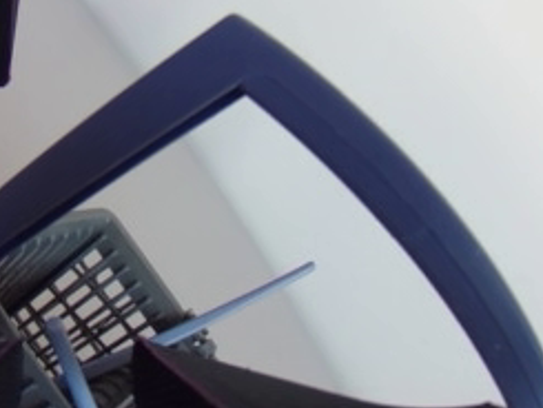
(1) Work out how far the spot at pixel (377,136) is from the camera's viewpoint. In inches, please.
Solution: 3.3in.
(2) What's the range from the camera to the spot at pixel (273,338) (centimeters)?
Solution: I'd say 54.1cm.
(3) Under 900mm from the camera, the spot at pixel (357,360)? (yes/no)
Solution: Yes
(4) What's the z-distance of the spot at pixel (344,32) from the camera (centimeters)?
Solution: It's 61.8cm away.
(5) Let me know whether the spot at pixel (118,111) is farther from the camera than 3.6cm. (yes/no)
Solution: Yes
